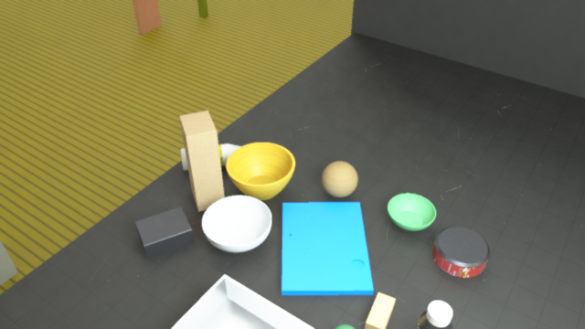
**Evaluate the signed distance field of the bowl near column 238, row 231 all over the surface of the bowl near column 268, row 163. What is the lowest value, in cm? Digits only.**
1.1

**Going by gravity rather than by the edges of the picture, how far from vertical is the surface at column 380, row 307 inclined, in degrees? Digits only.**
90

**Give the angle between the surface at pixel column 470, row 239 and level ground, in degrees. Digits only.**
0

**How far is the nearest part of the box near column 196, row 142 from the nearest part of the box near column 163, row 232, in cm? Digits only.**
3.1

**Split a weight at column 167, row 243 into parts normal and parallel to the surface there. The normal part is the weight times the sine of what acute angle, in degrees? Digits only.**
1

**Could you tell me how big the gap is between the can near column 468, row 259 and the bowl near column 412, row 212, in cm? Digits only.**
2.2

